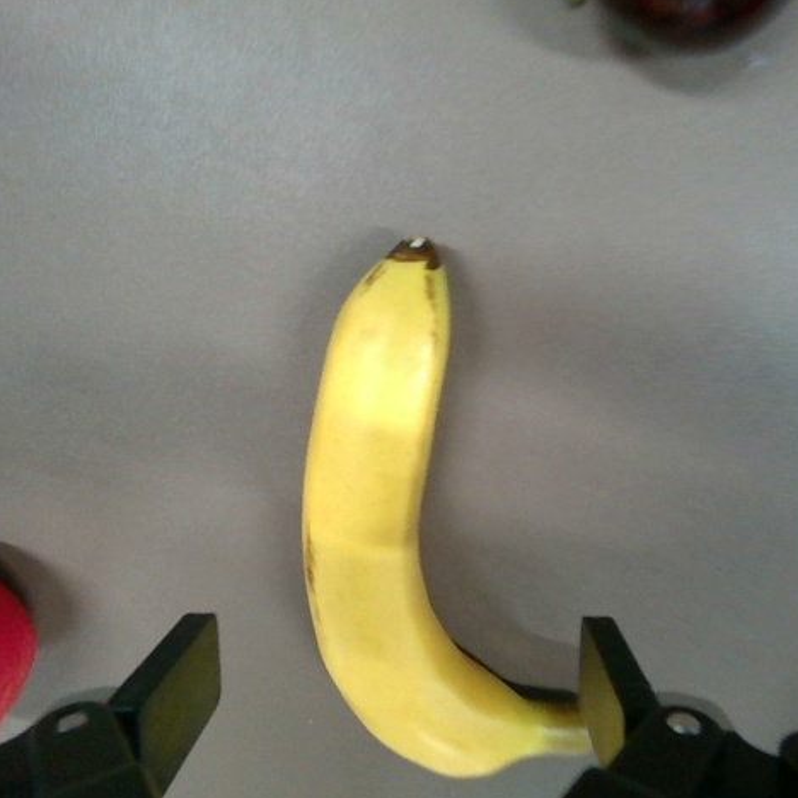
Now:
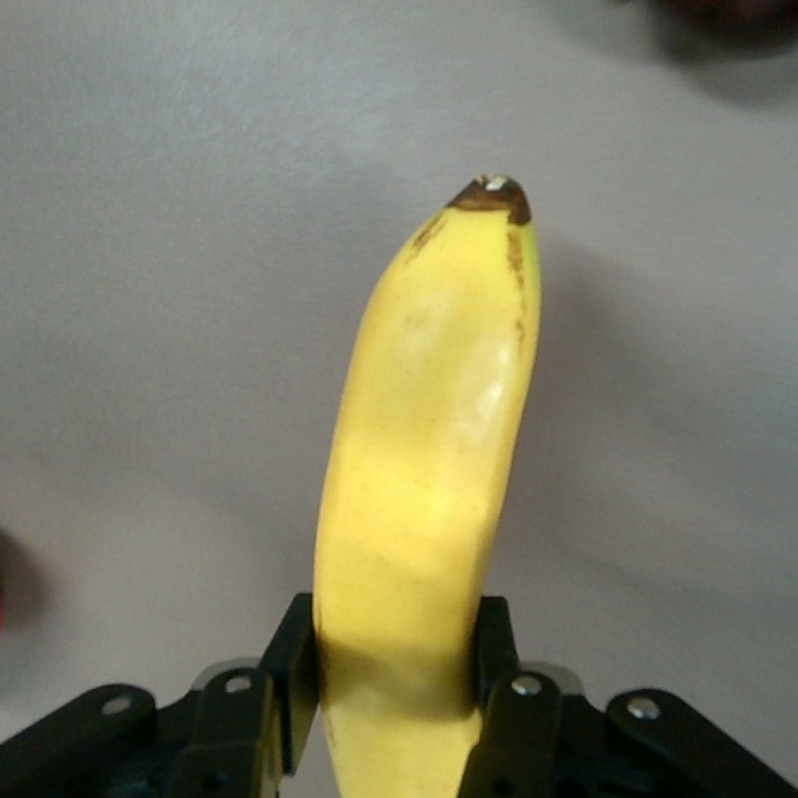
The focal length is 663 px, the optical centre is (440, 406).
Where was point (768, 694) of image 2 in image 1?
[752, 611]
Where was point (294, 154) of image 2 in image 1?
[283, 166]
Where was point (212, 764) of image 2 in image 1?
on the gripper
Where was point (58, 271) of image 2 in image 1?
[59, 297]
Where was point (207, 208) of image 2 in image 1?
[202, 224]
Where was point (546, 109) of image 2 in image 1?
[515, 108]
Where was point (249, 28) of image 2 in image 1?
[229, 49]
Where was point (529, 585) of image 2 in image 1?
[536, 541]
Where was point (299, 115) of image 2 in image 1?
[284, 128]
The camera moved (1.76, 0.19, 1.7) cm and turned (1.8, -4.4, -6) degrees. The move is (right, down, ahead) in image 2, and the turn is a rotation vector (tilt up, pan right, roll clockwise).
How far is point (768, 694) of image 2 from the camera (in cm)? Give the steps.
In image 1: (752, 611)
Lens distortion: small
With the camera's turn undone = (752, 611) rotated by (-1.8, 4.4, 6) degrees = (795, 679)
Parallax in x = 795 − 768 = 27 px
Pixels from centre = 795 − 440 = 355 px
Depth = (focal length × move right − pixels from centre × move ahead) ÷ parallax = (663 × 1.76 − 355 × 1.7) ÷ 27 = (1166.88 − 603.5) ÷ 27 = 563.38 ÷ 27 = 20.9 cm
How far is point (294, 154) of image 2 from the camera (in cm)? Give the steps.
In image 1: (283, 166)
Lens distortion: small
With the camera's turn undone = (283, 166) rotated by (-1.8, 4.4, 6) degrees = (361, 180)
Parallax in x = 361 − 294 = 67 px
Pixels from centre = 361 − 440 = -79 px
Depth = (focal length × move right − pixels from centre × move ahead) ÷ parallax = (663 × 1.76 − (-79) × 1.7) ÷ 67 = (1166.88 − (-134.3)) ÷ 67 = 1301.18 ÷ 67 = 19.4 cm
